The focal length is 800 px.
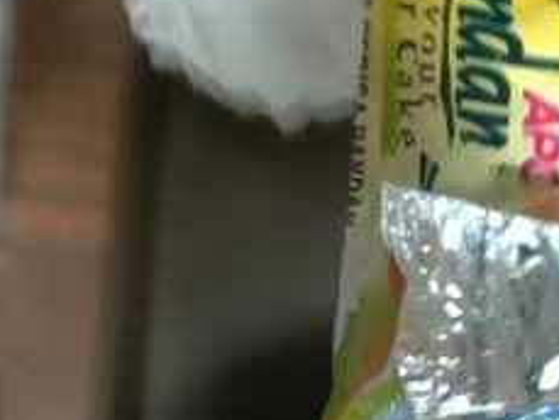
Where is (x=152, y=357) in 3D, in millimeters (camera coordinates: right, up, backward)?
(-42, -49, -259)

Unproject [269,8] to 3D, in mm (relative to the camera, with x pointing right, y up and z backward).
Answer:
(-3, 68, -280)

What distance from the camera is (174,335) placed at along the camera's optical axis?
261 mm

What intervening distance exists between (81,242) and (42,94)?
52 millimetres

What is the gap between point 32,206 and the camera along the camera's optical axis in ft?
0.869

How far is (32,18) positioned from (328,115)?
0.106m

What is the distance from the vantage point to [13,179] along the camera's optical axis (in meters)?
0.266

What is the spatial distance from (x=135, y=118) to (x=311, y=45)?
0.065 m

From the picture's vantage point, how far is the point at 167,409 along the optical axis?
25.6 cm

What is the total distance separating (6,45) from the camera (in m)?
0.270

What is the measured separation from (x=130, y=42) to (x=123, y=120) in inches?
1.09

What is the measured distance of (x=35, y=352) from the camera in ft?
0.838

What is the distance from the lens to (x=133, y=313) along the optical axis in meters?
0.261

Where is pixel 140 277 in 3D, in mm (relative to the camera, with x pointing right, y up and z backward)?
(-47, -23, -264)

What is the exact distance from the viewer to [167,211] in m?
0.269

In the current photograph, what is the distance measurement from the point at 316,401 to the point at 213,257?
2.34 inches

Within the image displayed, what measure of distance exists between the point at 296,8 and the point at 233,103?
39 millimetres

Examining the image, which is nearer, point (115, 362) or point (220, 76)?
point (115, 362)

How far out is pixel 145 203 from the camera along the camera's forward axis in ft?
0.883
